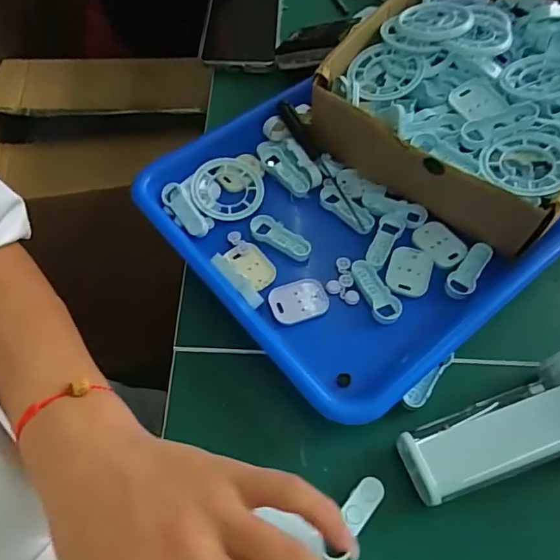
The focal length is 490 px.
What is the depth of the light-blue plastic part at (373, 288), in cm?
34.4
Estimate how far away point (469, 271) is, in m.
0.345
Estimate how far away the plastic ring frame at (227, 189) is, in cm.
39.1
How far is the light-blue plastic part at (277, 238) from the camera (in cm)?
37.0
